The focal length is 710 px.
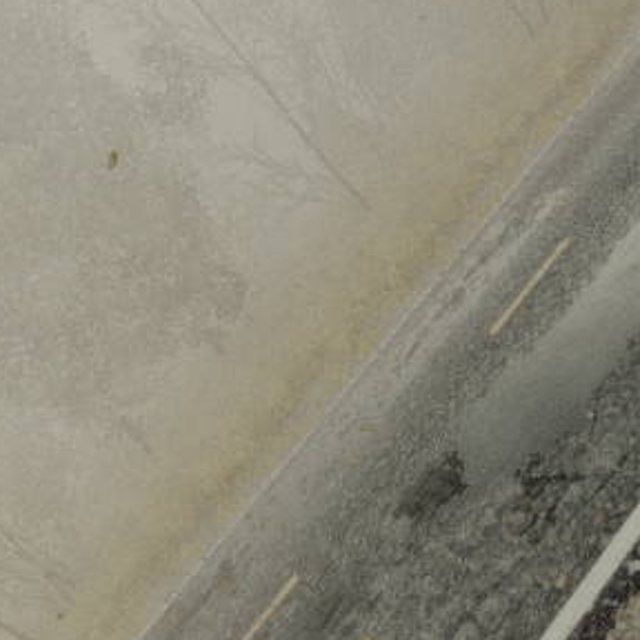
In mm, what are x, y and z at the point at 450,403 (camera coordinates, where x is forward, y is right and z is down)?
(7585, 1428, 932)

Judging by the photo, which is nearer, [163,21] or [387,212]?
[387,212]

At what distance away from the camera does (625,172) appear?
858cm

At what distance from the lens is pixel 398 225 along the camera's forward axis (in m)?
17.6

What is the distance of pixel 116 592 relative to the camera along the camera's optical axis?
13.1 metres

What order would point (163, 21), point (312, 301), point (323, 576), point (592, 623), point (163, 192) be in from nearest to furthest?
point (592, 623), point (323, 576), point (312, 301), point (163, 21), point (163, 192)

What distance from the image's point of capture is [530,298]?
8.00 m

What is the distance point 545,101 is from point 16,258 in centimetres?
1258

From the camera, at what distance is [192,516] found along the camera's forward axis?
12.8 m

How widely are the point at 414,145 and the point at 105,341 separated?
1135 centimetres

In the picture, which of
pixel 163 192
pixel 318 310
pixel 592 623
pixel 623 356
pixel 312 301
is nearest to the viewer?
pixel 592 623

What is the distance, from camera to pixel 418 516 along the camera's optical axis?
6301mm

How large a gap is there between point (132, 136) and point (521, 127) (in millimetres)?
12383

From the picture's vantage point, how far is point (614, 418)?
5227mm

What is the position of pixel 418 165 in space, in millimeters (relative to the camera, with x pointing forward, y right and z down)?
(20371, 2809, -4034)

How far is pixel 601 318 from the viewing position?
6466 mm

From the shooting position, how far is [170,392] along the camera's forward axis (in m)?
26.6

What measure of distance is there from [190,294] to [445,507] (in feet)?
53.8

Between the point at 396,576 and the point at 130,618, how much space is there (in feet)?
24.3

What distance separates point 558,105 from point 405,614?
12223 mm

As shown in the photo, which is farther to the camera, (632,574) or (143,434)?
(143,434)

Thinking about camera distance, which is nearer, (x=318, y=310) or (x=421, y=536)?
(x=421, y=536)

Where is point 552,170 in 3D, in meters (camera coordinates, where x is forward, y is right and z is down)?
(11.13, 3.59, -2.20)
